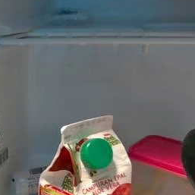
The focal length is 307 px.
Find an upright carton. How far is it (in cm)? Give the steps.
Position in the image: (86, 183)
Opposite edges: (39, 184), (130, 184)
Span in the image = 130 - 39 = 91 px
Physical span: about 9.0 cm
Depth = focal length * physical span / span in the image = 307 * 9.0 / 91 = 30.4 cm
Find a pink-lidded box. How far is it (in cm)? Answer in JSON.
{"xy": [174, 181], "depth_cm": 29.8}
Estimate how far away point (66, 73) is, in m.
0.399
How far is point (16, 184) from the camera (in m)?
0.358
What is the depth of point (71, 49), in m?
0.385
